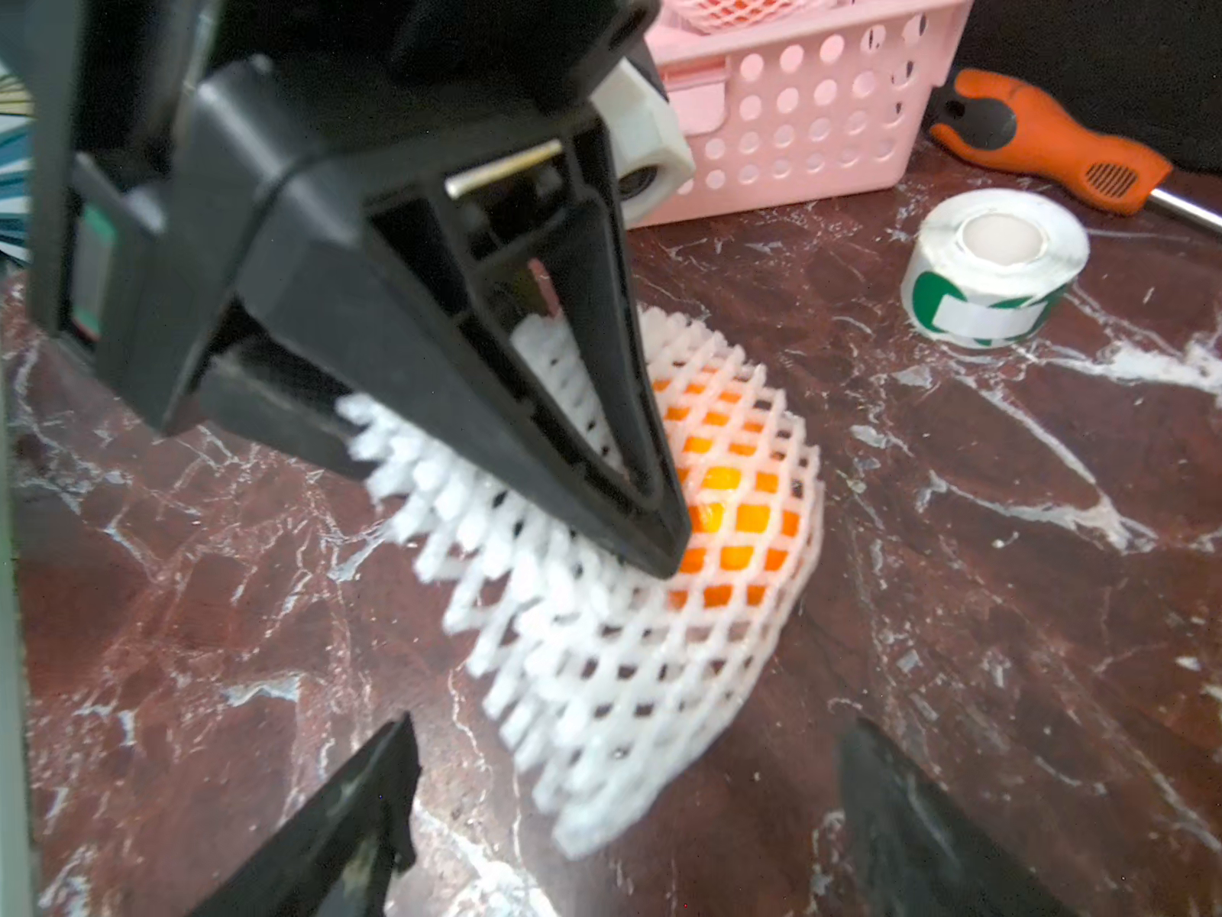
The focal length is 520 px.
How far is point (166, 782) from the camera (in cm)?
17.9
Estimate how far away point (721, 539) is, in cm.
10.2
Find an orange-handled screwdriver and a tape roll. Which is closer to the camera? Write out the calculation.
Orange-handled screwdriver: pixel (999, 122), depth ≈ 22.7 cm
Tape roll: pixel (999, 256), depth ≈ 19.3 cm
Depths: 19.3 < 22.7
Answer: tape roll
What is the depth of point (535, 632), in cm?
8.3
